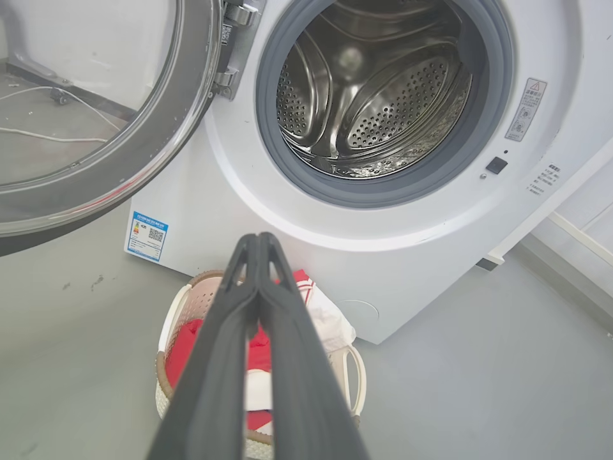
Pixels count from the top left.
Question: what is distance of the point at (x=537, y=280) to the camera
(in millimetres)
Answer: Approx. 1514 mm.

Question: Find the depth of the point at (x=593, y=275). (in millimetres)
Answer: Approx. 1626 mm.

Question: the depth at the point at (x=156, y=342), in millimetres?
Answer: Approx. 542 mm.

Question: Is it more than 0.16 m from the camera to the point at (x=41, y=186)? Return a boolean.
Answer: True

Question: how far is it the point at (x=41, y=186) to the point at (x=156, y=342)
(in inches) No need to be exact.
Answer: Approx. 15 in.

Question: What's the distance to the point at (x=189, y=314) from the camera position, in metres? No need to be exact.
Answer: Approx. 0.53 m.

